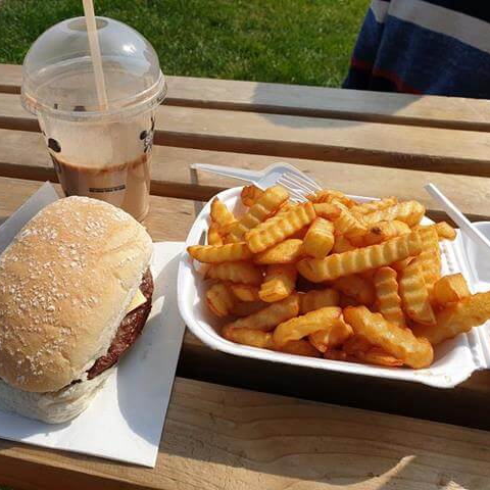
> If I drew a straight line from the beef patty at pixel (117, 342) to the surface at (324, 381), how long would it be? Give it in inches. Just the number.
4.7
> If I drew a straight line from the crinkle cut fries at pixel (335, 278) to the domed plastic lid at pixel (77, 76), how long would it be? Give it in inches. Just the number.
10.0
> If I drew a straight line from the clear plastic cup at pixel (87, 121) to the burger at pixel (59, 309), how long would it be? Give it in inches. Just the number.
5.6
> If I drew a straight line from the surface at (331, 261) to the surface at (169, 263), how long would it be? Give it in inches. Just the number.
5.3
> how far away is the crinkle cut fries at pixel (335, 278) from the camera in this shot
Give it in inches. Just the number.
16.7
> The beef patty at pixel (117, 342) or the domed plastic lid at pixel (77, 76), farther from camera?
domed plastic lid
